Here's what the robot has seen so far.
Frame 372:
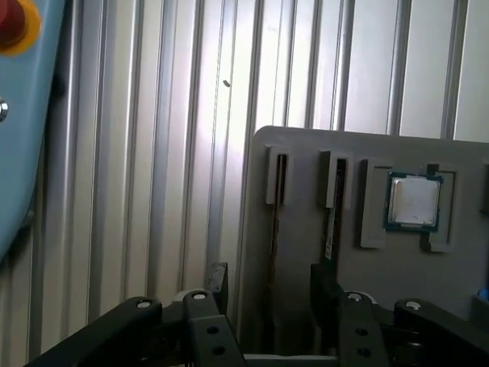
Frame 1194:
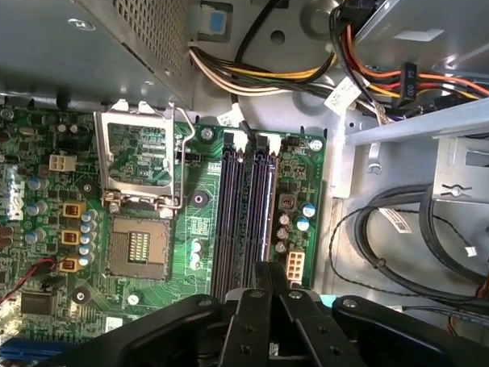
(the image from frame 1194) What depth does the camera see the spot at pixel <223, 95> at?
216 mm.

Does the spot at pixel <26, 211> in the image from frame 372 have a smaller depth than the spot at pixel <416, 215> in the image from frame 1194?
Yes.

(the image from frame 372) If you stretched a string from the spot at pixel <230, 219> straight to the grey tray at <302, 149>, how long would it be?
68 mm.

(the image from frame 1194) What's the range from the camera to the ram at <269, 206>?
198 mm.

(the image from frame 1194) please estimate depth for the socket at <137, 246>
213 mm.

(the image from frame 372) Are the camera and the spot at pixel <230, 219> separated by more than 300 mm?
No.

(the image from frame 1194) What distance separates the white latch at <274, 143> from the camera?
193 mm.

